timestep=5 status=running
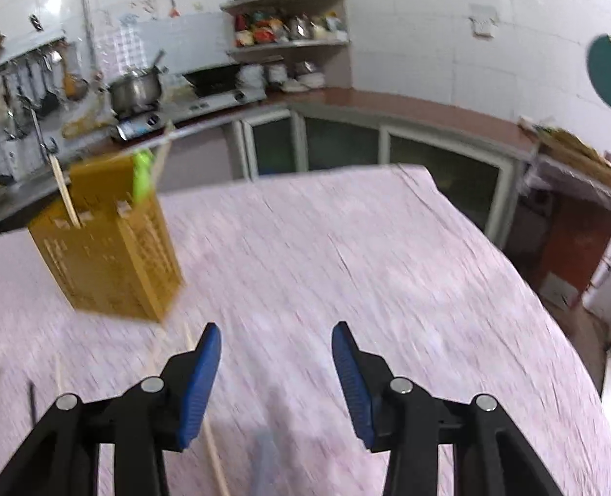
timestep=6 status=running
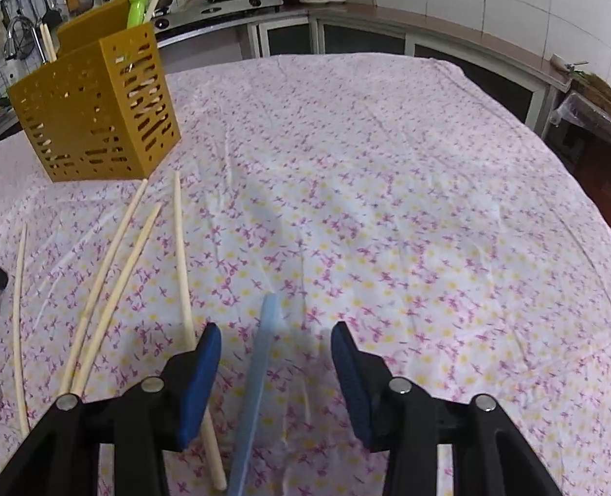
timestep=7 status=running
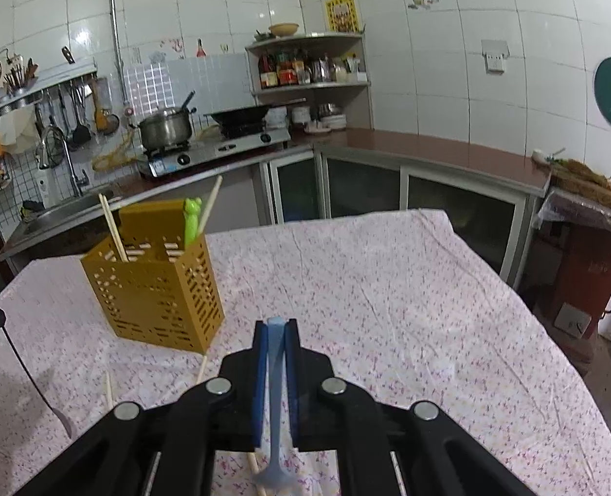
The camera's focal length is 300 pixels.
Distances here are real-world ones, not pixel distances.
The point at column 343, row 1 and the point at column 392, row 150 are 1.235 m apart.
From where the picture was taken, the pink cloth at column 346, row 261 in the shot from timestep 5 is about 0.360 m away.
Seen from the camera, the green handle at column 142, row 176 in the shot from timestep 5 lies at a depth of 0.261 m.
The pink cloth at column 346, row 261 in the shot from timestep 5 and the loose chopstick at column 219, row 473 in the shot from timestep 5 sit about 0.268 m from each other.
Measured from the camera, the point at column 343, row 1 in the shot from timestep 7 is 1.456 m away.
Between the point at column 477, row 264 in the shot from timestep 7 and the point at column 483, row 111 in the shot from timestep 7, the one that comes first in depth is the point at column 477, row 264 in the shot from timestep 7.
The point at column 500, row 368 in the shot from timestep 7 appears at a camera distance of 0.265 m.
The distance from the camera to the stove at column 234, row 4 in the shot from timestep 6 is 0.900 m.
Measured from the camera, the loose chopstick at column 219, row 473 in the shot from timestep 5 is 0.169 m away.
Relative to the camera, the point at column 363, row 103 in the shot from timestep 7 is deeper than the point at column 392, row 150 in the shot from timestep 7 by 0.585 m.
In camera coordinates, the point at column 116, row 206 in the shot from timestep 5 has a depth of 0.292 m.
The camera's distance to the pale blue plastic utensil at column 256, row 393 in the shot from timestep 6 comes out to 0.121 m.
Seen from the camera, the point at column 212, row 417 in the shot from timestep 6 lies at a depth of 0.114 m.
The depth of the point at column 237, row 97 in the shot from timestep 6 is 0.321 m.
